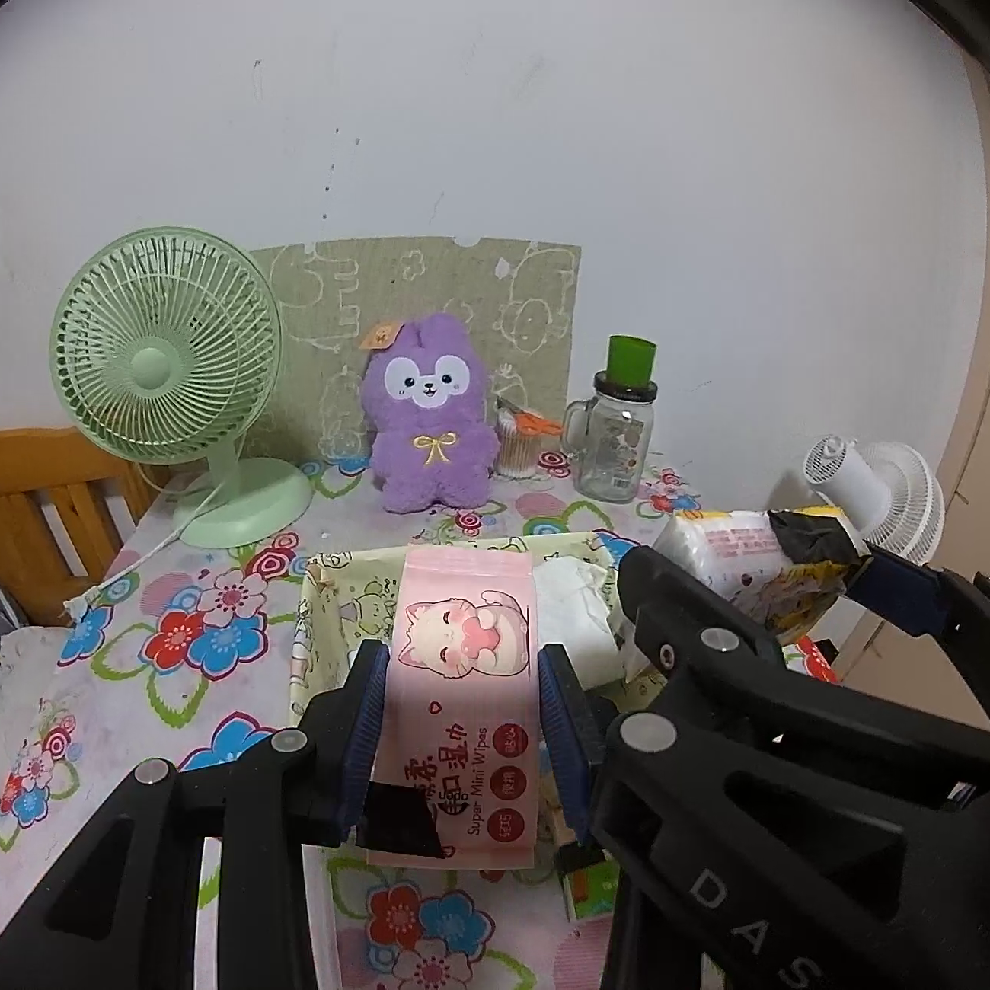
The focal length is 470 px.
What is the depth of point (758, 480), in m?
0.72
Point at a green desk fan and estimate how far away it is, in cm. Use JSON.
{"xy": [167, 324], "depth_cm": 28.5}
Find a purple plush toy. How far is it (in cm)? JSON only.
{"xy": [425, 386], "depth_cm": 47.8}
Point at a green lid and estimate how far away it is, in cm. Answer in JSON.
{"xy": [633, 356], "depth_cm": 44.4}
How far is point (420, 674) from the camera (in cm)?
11.4
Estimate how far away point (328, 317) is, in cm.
50.7
